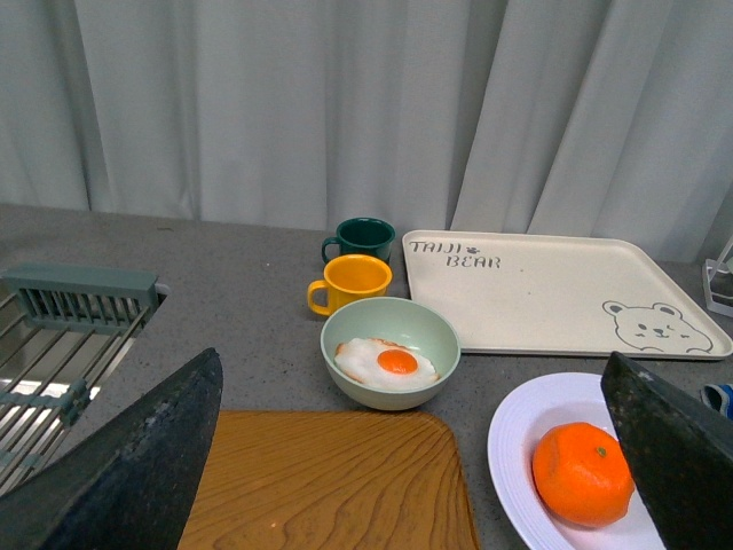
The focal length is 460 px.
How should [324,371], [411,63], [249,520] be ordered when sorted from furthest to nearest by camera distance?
[411,63], [324,371], [249,520]

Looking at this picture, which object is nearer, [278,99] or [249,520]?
[249,520]

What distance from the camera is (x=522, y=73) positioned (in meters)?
0.577

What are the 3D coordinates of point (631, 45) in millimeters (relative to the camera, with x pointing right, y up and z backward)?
(325, 288, -552)

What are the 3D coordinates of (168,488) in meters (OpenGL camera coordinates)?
(-0.034, -0.035, -0.078)

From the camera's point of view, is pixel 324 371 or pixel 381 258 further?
pixel 381 258

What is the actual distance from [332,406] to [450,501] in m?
0.139

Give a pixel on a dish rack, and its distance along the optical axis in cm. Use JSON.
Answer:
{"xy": [69, 332], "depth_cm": 60.6}

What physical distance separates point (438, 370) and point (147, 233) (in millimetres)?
508

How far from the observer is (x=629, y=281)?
25.76 inches

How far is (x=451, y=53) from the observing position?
571mm

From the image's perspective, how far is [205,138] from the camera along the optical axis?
0.664 m

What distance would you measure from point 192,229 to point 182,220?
4.1cm

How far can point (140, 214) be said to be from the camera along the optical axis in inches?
29.60

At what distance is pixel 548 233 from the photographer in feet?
2.356

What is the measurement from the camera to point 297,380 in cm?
46.1

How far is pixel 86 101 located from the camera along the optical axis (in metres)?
0.663

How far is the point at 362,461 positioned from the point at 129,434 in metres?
0.329
